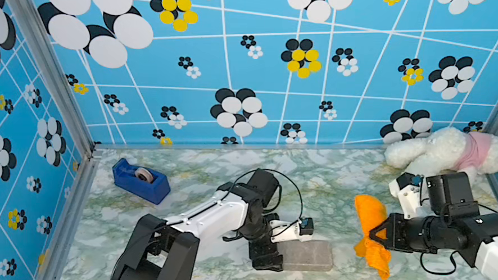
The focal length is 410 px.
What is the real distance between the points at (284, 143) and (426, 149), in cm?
40.6
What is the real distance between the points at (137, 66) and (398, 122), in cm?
74.3
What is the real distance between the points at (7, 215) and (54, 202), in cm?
21.6
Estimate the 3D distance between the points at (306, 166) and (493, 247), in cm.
66.9
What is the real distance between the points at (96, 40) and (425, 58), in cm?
81.4
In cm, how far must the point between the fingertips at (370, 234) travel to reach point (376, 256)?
4.5
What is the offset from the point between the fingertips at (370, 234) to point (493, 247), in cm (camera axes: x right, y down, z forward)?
9.0, -1.8, -28.3
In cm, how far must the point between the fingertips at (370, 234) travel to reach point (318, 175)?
34.9
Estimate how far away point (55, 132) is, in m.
1.112
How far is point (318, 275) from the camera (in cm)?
96.8
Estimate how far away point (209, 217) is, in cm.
64.9
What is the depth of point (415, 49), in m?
1.031
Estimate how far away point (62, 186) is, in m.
1.149
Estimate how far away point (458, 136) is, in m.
1.094
